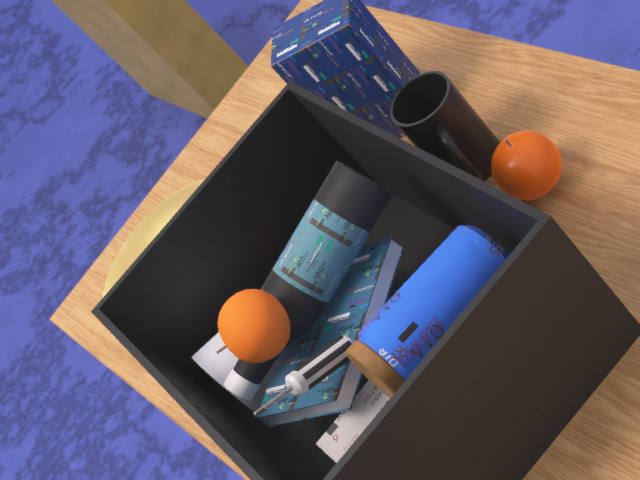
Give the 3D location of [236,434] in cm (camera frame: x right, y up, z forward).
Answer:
(-7.5, -17.6, 117.1)

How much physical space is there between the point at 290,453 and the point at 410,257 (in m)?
0.23

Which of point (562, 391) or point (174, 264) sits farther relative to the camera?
point (174, 264)

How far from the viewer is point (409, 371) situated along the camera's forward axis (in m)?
1.06

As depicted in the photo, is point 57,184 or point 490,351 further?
point 57,184

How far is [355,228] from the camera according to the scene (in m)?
1.16

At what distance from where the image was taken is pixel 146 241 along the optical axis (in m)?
1.57

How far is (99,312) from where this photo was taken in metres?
1.26

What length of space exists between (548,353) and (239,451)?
0.856 ft

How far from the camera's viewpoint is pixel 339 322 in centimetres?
116.8

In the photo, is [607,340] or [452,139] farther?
[452,139]

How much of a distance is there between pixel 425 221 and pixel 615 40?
1.17 m

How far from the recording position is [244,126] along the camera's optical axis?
1.61 m

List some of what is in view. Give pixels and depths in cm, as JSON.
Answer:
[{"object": "screwdriver", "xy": [313, 370], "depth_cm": 108.0}, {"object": "box", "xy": [343, 59], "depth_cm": 133.0}]

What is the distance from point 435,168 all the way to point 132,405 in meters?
1.60

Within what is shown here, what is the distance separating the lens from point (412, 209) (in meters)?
1.33

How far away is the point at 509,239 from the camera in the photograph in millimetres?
1124

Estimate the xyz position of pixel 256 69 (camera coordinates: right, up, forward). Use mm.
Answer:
(-82, 220, 1669)
